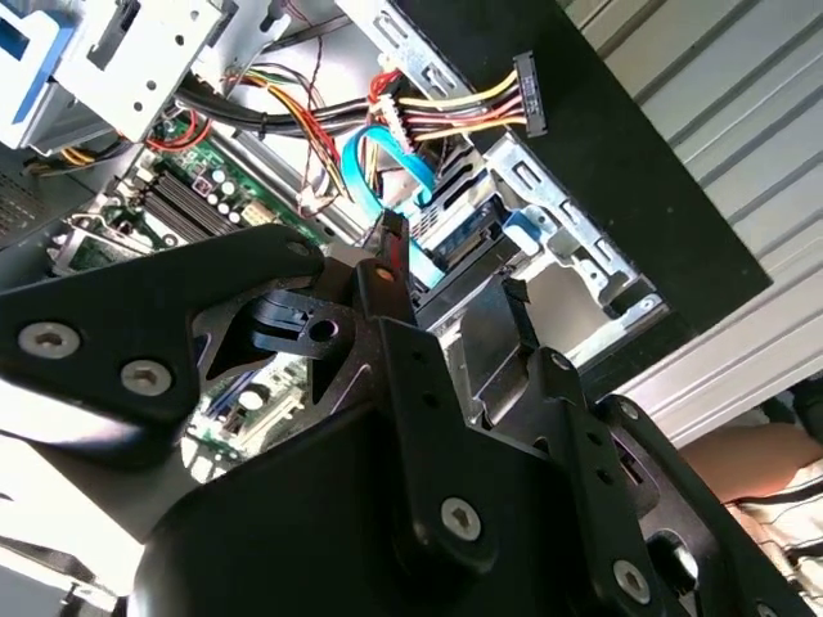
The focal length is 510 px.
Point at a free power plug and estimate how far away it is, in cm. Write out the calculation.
Position in the image: (526, 89)
Opposite edges: (522, 53), (538, 135)
Apparent size = √((538 - 522)² + (135 - 53)²) = 84 px
True size ≈ 2.4 cm
Distance = focal length · true size / apparent size = 510 · 2.4 / 84 = 14.6 cm
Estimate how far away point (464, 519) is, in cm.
6.5
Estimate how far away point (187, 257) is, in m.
0.089
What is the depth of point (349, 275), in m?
0.119
